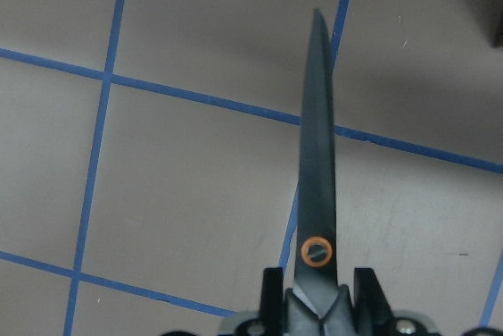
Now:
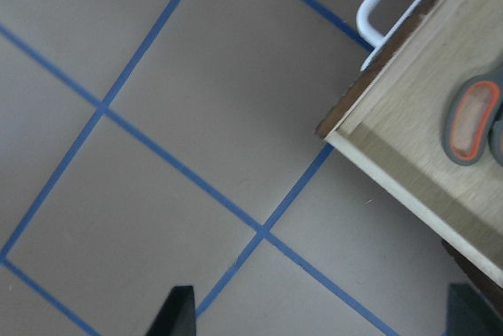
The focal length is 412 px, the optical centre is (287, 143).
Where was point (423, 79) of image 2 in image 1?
out of view
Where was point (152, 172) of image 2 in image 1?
[184, 118]
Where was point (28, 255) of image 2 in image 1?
[101, 259]
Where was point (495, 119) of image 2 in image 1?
out of view
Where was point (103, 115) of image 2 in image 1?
[112, 85]
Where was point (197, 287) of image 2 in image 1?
[278, 210]
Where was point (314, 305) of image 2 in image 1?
[399, 172]
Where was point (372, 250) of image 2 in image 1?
[431, 89]
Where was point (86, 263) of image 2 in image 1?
[160, 239]
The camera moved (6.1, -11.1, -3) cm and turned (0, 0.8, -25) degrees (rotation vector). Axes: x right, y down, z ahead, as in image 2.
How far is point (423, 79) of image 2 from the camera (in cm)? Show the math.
In image 1: out of view, so can't triangulate
Depth ≈ 34.1 cm
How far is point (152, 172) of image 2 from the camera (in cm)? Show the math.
In image 1: (184, 118)
Lens distortion: small
With the camera's turn undone = (184, 118) rotated by (0, -0.8, 25) degrees = (198, 75)
Disparity in y = 75 - 172 = -97 px
Pixels from centre = 75 - 143 = -68 px
Depth = (focal length * move down - pixels from centre * move ahead) / disparity = (412 * (-11.1) - (-68) * (-3)) / (-97) = (-4573.2 - 204) / (-97) = -4777.2 / (-97) = 49.2 cm
